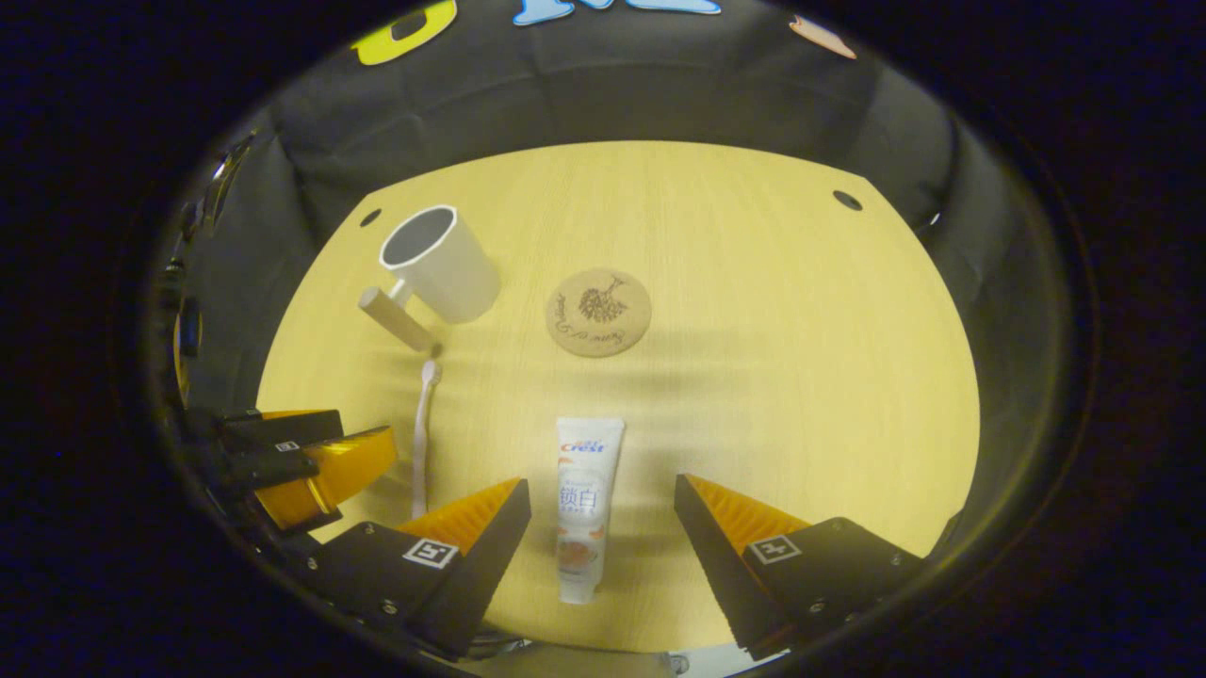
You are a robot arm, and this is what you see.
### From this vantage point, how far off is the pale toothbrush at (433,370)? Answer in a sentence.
The depth is 11.0 inches.

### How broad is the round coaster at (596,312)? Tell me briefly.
Around 3.9 inches, I'd say.

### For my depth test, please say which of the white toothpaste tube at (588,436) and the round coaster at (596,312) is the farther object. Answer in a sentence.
The round coaster, it's more distant.

